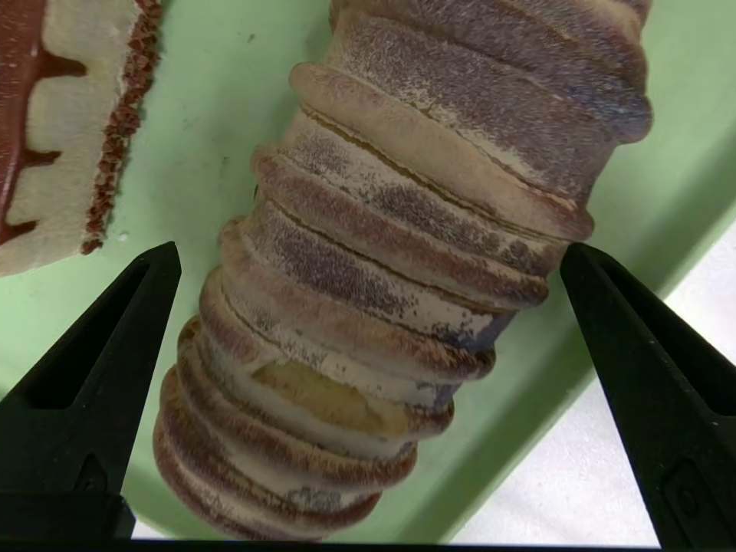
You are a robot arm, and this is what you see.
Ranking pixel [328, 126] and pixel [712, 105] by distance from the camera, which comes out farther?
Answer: pixel [712, 105]
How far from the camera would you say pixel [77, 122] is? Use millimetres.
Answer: 102
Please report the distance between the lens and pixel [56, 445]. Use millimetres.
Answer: 63
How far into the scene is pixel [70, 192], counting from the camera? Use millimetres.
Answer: 111
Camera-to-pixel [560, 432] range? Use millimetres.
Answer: 145
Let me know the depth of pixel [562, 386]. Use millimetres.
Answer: 136
